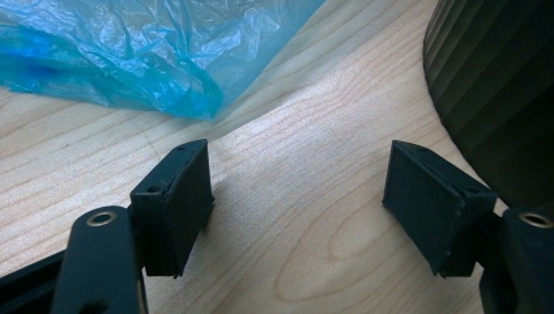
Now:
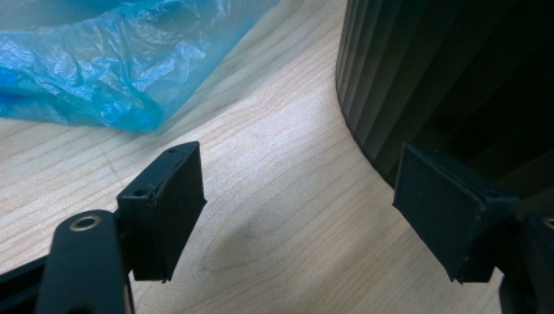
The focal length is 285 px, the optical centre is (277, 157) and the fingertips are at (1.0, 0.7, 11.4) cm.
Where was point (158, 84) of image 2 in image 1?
[222, 61]
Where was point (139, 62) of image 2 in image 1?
[199, 32]
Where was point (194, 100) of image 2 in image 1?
[256, 82]
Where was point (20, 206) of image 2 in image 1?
[55, 202]
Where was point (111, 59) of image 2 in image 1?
[166, 27]
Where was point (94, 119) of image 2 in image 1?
[141, 101]
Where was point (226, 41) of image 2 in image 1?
[303, 11]
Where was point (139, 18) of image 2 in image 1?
out of view
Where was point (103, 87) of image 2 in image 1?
[157, 61]
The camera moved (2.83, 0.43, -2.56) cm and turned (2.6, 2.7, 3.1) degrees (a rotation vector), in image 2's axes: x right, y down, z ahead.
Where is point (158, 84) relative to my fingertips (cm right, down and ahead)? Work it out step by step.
In image 1: (222, 61)
Lens distortion: small
Corrected for the turn = (222, 61) rotated by (-2.6, -2.7, -3.1) degrees = (204, 78)
Parallax in x = 204 - 158 = 46 px
Pixels from centre = 204 - 277 = -73 px
Depth = (focal length × move right - pixels from centre × move ahead) / parallax = (285 × 2.83 - (-73) × (-2.56)) / 46 = (806.55 - 186.88) / 46 = 619.67 / 46 = 13.5 cm
Right of the camera = (x - centre x) × depth / focal length = (158 - 277) × 13.5 / 285 = -5.6 cm
Down from the camera = (y - centre y) × depth / focal length = (84 - 157) × 13.5 / 285 = -3.5 cm
Offset = (right, down, depth) - fingertips = (-5.6, -3.5, 13.5) - (1.0, 0.7, 11.4) = (-6.6, -4.2, 2.1) cm
Would closing now pinch that exact spot? no
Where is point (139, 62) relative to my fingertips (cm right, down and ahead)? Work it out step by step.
In image 1: (199, 32)
Lens distortion: small
Corrected for the turn = (199, 32) rotated by (-2.6, -2.7, -3.1) degrees = (180, 50)
Parallax in x = 180 - 139 = 41 px
Pixels from centre = 180 - 277 = -97 px
Depth = (focal length × move right - pixels from centre × move ahead) / parallax = (285 × 2.83 - (-97) × (-2.56)) / 41 = (806.55 - 248.32) / 41 = 558.23 / 41 = 13.6 cm
Right of the camera = (x - centre x) × depth / focal length = (139 - 277) × 13.6 / 285 = -6.6 cm
Down from the camera = (y - centre y) × depth / focal length = (62 - 157) × 13.6 / 285 = -4.5 cm
Offset = (right, down, depth) - fingertips = (-6.6, -4.5, 13.6) - (1.0, 0.7, 11.4) = (-7.6, -5.2, 2.2) cm
Would closing now pinch that exact spot? no
